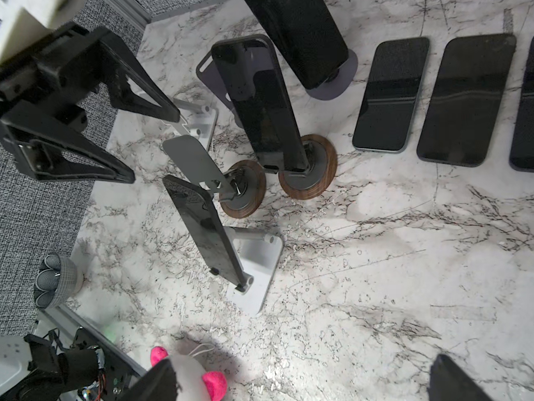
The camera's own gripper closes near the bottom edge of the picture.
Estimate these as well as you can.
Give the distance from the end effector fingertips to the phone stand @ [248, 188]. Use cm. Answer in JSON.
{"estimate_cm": 36.6}

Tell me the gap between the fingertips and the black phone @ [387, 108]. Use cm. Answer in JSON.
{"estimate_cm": 34.5}

